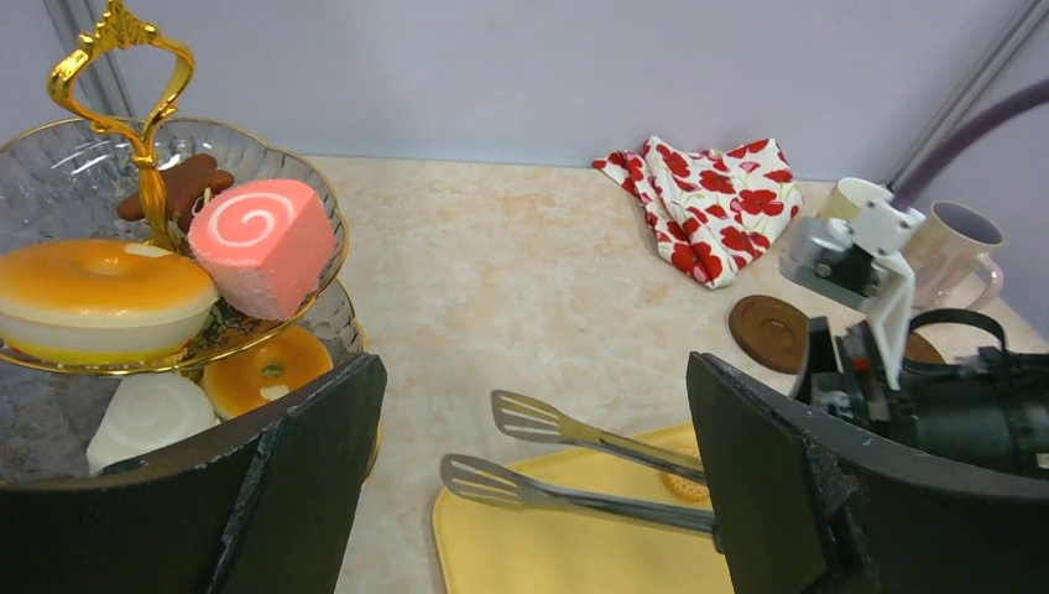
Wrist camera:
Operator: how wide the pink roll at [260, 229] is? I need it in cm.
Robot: 6 cm
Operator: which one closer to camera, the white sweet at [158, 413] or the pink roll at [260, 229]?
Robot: the pink roll
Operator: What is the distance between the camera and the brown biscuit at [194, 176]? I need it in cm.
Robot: 25 cm
